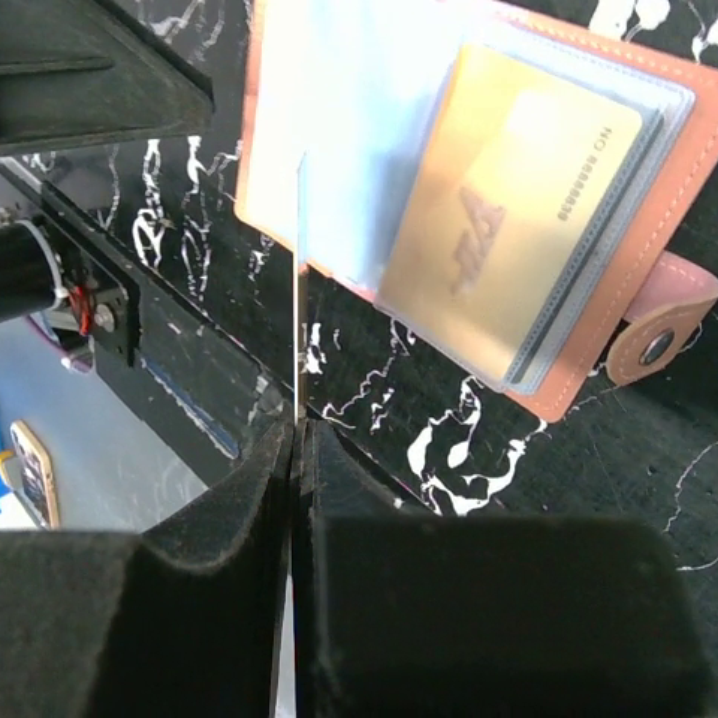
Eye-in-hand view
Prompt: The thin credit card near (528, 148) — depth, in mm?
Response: 158

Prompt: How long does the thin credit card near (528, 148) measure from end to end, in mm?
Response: 88

